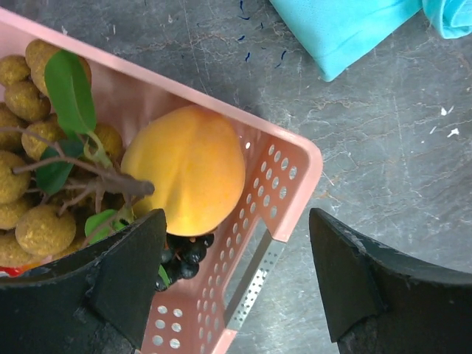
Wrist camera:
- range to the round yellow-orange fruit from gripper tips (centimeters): 4.5
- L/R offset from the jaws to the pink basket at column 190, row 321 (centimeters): left: 4.4
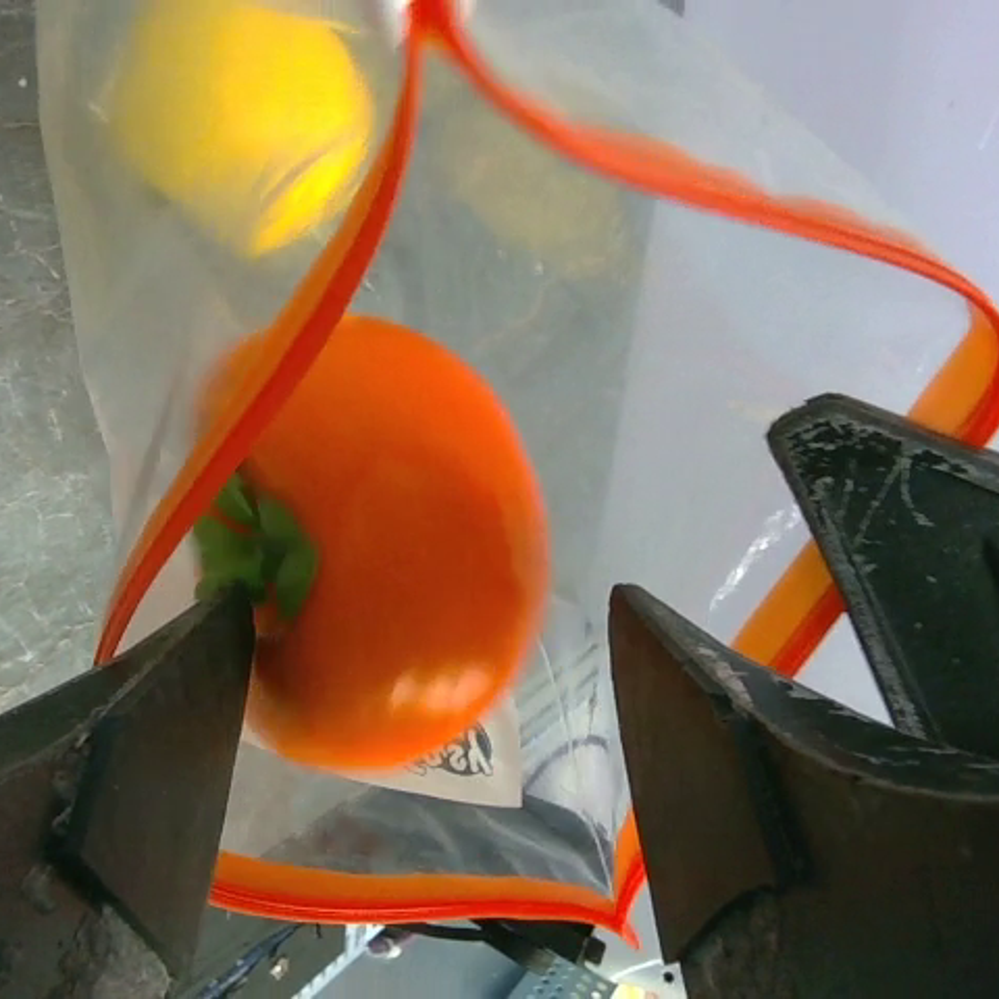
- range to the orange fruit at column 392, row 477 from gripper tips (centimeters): 2.8
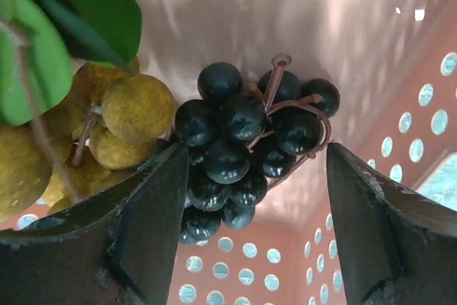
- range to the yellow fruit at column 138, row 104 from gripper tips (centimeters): 5.7
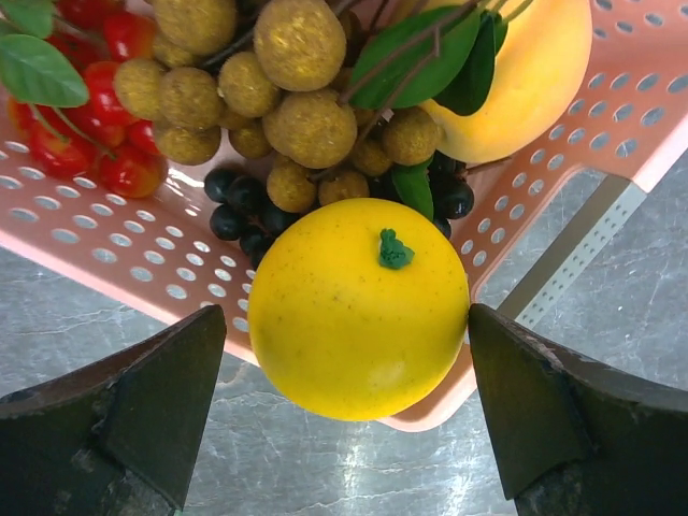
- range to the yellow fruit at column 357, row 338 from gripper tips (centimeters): 2.6
